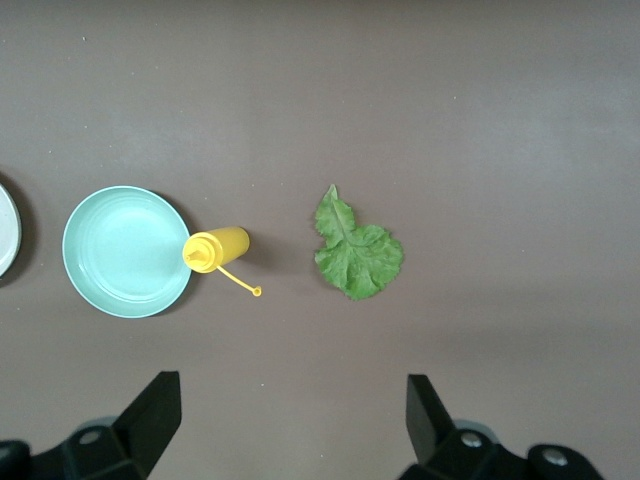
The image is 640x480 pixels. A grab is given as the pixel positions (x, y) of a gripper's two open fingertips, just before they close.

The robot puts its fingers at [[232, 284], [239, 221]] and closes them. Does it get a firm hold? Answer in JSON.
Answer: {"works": false, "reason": "slips"}

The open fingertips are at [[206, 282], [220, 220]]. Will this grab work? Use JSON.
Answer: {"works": true}

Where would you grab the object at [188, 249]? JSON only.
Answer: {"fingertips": [[198, 224], [222, 281]]}

